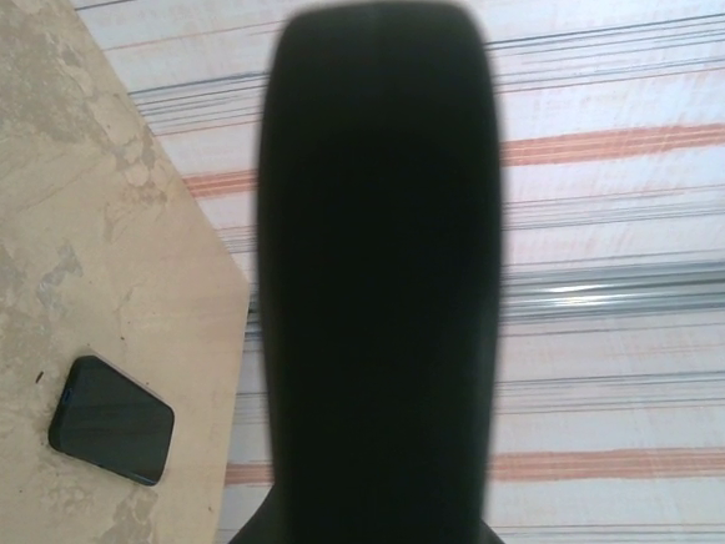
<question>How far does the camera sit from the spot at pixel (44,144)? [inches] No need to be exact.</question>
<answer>I'd estimate 14 in.</answer>
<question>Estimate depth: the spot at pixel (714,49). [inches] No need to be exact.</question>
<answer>Looks like 18 in.</answer>
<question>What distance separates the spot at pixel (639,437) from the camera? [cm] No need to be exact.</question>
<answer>Maybe 67 cm.</answer>
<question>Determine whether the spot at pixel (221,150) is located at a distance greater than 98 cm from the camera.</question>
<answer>No</answer>
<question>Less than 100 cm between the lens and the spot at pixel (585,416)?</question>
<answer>Yes</answer>
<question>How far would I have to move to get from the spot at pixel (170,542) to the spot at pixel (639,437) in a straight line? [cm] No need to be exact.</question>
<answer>Just about 60 cm.</answer>
